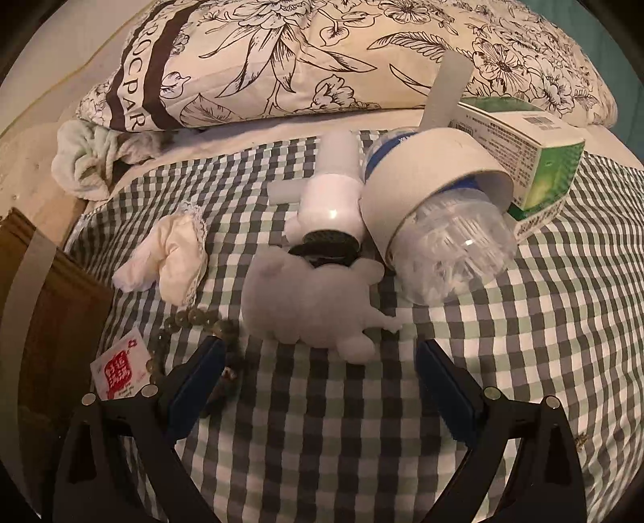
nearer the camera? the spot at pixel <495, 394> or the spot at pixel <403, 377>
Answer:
the spot at pixel <495, 394>
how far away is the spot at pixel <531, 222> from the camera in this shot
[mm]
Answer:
114 millimetres
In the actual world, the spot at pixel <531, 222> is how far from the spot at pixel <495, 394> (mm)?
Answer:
116 millimetres
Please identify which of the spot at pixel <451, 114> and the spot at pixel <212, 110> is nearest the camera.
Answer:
the spot at pixel <451, 114>
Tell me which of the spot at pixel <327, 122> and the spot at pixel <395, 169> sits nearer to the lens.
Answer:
the spot at pixel <395, 169>
